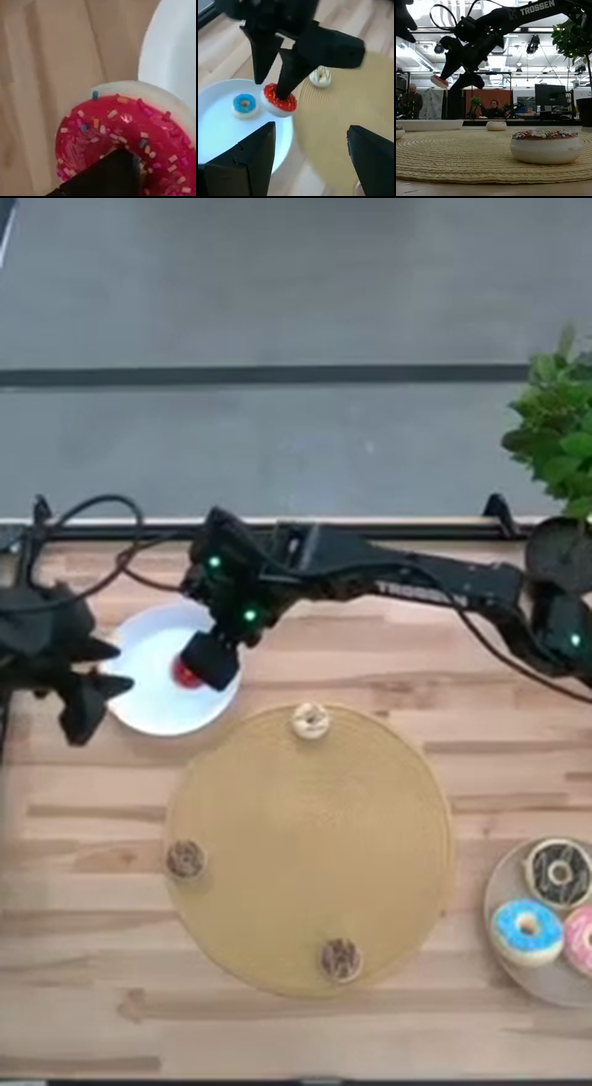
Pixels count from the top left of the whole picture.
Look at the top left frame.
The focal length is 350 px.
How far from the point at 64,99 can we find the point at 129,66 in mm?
68

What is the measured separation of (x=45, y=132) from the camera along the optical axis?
0.320 metres

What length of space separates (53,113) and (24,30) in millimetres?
96

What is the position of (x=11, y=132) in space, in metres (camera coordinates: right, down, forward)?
(-0.075, 0.031, 0.348)

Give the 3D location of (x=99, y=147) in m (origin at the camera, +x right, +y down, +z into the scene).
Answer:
(0.001, 0.014, 0.103)

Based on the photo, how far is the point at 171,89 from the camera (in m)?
0.239

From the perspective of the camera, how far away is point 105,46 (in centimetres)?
29.5

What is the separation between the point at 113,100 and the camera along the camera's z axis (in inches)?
3.80

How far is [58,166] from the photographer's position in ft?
0.378

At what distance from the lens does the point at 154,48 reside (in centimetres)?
24.0

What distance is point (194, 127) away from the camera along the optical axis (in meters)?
0.093

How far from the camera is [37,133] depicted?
326mm

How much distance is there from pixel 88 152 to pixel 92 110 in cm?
1.4

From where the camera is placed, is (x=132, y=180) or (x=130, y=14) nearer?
(x=132, y=180)

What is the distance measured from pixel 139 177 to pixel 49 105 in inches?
9.05

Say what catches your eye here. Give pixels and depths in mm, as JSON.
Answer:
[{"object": "red donut", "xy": [169, 160], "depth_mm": 93}]

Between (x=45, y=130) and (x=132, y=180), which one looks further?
(x=45, y=130)

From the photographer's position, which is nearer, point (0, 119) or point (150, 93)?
point (150, 93)
